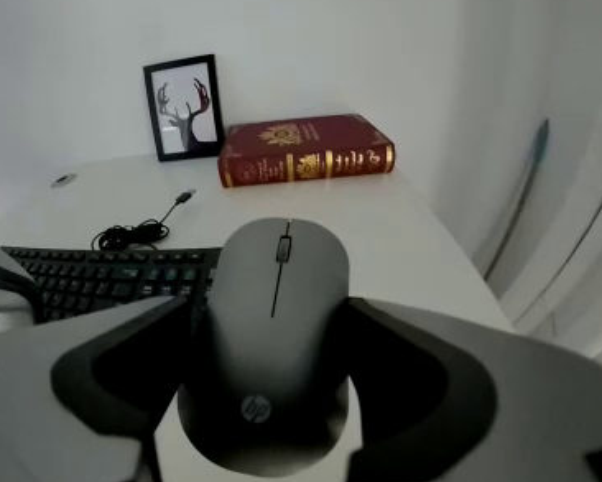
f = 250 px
<question>How far away from the viewer does the black keyboard @ x=106, y=272 sit (inches)? Round it.</question>
<answer>approximately 8 inches</answer>
<question>Of the spot at x=50, y=272 and the grey mouse @ x=272, y=324, which has the smaller depth?</question>
<answer>the grey mouse @ x=272, y=324</answer>
<question>So is the spot at x=365, y=287 further from the camera than 4 inches, would you say?</question>
<answer>yep</answer>
<question>How far away does the spot at x=314, y=147 sit from the point where this was shot (inches)? Round it.</question>
<answer>approximately 14 inches</answer>
<question>Is the gap between the camera and the spot at x=84, y=306 smaller than 5.2 inches?</question>
<answer>nope</answer>
<question>Which of the spot at x=500, y=199 and the spot at x=236, y=135 is at the front, depth-wise?</question>
<answer>the spot at x=236, y=135</answer>
<question>Compute the depth of the spot at x=96, y=37 in camera coordinates. Answer in inches. Round it.</question>
<answer>approximately 11 inches</answer>
